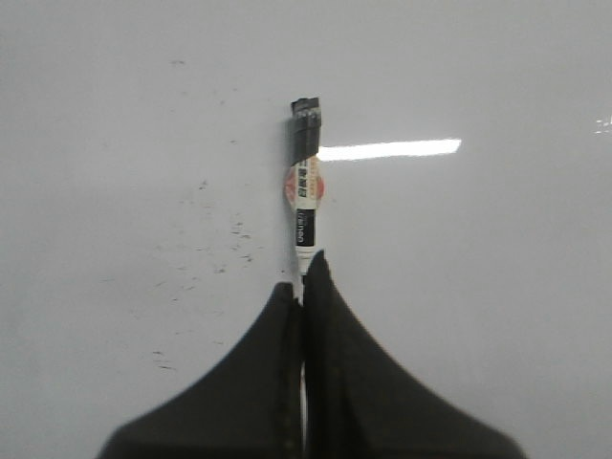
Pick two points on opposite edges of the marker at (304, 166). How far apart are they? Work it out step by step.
Actual size ≈ 12.9 cm
Edge pixels: (304, 98), (304, 275)
Size in pixels = 275 − 98 = 177 px
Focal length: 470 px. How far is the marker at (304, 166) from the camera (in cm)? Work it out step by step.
Depth = focal length × actual size / size in pixels = 470 × 12.9 / 177 = 34.3 cm
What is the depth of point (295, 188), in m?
0.344
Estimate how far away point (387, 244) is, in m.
0.372
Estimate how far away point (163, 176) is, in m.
0.358
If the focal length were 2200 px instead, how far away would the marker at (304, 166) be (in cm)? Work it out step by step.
Depth = focal length × actual size / size in pixels = 2200 × 12.9 / 177 = 160.3 cm
